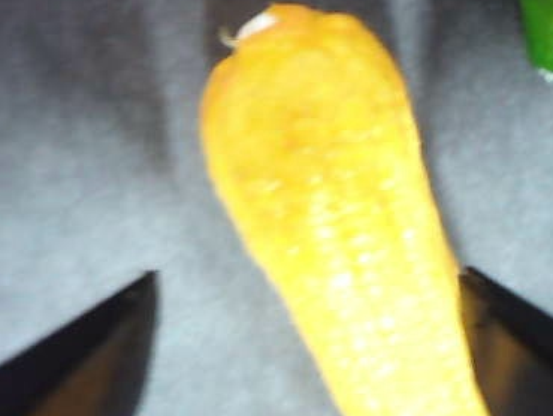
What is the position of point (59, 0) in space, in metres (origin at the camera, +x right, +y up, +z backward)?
(-0.045, 0.043, -0.142)

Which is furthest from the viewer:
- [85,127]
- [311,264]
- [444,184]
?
[444,184]

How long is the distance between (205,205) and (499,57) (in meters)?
0.081

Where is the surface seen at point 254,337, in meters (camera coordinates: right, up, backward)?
(-0.006, -0.033, -0.180)

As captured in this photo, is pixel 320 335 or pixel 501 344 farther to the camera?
pixel 320 335

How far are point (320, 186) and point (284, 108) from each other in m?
0.015

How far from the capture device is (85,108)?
151 millimetres

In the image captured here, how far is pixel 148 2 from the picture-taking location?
0.475 ft

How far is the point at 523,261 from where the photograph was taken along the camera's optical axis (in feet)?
0.610

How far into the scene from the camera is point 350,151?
0.397ft

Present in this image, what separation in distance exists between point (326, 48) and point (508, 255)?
94mm

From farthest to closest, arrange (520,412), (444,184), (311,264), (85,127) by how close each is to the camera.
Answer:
(444,184) > (85,127) > (311,264) > (520,412)

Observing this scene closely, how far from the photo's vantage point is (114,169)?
6.17 inches

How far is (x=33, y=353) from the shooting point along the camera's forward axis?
0.100 metres

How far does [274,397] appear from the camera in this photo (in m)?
0.188

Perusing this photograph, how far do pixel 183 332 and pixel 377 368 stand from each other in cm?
5.6

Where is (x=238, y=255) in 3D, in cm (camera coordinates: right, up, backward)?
(-0.9, -1.2, -17.0)

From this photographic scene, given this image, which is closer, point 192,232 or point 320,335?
point 320,335

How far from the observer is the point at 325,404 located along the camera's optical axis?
0.192 meters

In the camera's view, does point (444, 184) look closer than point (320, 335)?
No

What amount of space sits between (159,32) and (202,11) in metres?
0.011

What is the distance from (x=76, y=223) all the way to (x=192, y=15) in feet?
0.179

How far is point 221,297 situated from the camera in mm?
174
